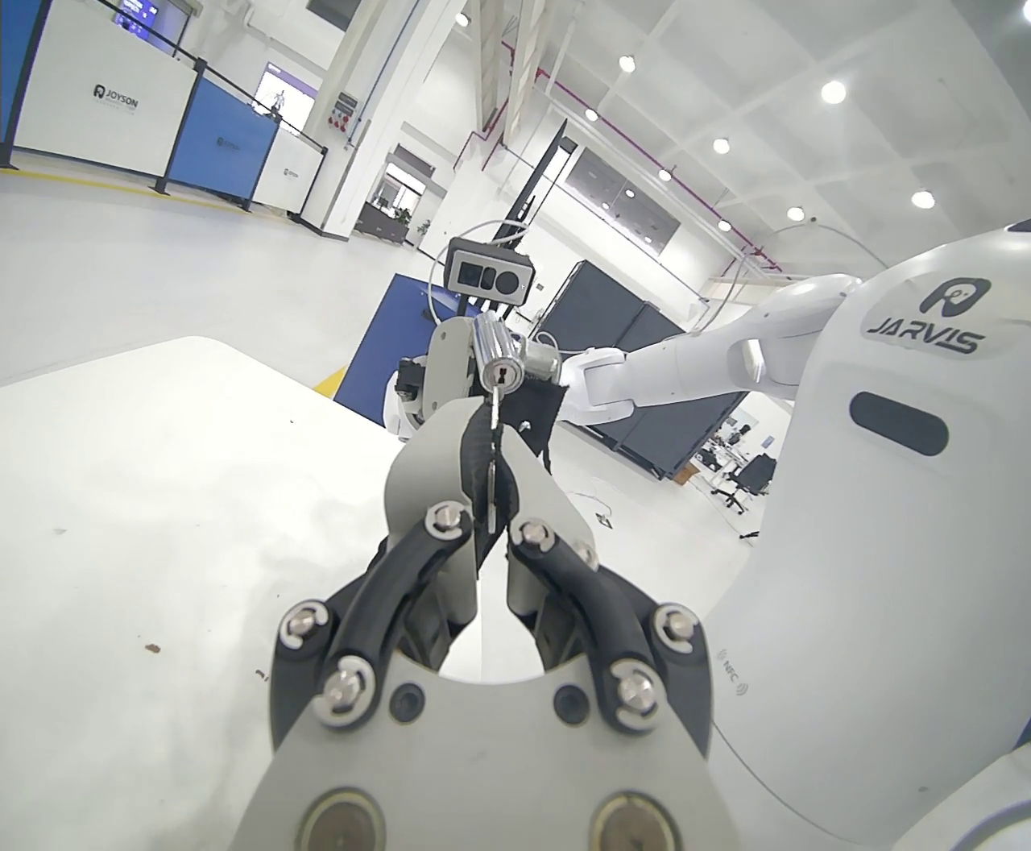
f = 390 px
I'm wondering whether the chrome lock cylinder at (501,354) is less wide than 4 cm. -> yes
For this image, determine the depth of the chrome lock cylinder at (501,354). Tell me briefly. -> Along the camera's viewing axis, the chrome lock cylinder at (501,354) is 17 cm out.
